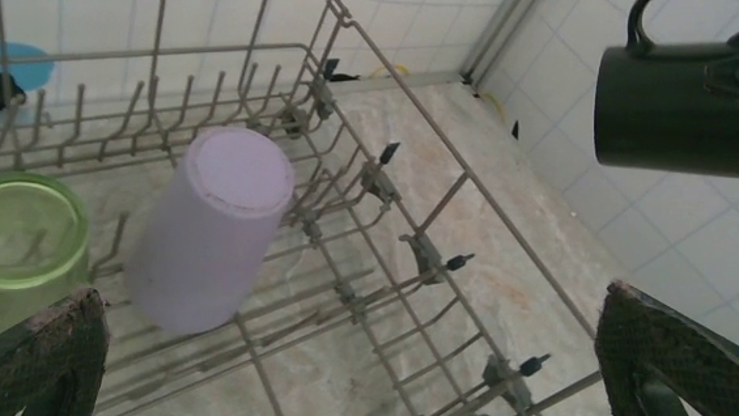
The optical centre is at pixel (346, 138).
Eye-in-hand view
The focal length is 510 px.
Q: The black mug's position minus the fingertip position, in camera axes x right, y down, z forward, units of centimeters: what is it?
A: (18.7, -4.9, 19.0)
